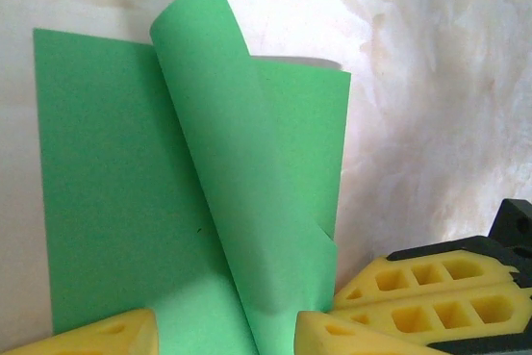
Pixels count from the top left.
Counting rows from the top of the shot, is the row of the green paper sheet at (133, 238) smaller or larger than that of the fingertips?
Smaller.

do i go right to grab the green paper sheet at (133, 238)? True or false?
False.

